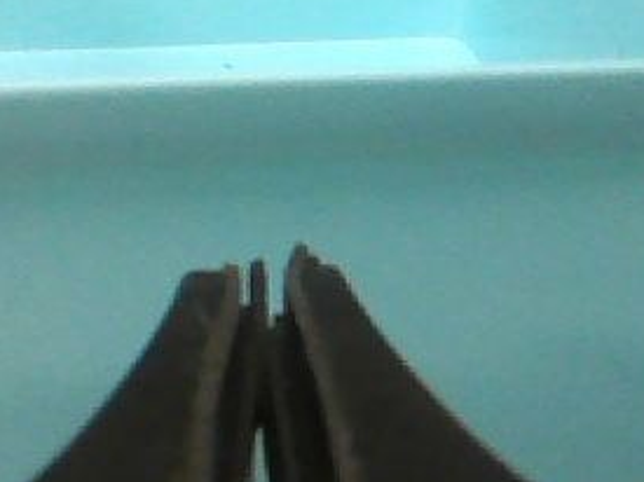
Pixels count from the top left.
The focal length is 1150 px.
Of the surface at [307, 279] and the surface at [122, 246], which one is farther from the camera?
the surface at [122, 246]
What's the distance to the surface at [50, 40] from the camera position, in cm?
approximately 47.8 cm
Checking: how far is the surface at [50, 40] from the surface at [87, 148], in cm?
approximately 31.8 cm
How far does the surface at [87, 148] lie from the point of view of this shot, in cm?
approximately 17.8 cm
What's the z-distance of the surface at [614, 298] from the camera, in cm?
approximately 20.5 cm
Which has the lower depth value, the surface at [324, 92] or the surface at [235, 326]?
the surface at [235, 326]
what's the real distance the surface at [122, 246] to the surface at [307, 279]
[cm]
approximately 7.6 cm
